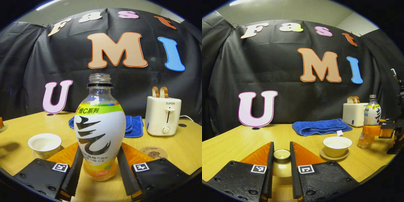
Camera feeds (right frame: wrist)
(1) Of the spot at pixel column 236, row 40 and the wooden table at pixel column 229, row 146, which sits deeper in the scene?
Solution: The spot at pixel column 236, row 40 is deeper.
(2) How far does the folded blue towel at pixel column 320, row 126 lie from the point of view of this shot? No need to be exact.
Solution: 0.47 m.
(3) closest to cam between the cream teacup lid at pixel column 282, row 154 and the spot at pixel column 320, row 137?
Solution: The cream teacup lid at pixel column 282, row 154 is closest.
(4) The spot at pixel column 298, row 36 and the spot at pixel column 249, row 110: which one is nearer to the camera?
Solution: The spot at pixel column 249, row 110 is closer.
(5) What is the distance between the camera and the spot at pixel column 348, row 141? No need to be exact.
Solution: That's 0.21 m.
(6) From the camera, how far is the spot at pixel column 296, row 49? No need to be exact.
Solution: It's 0.61 m away.
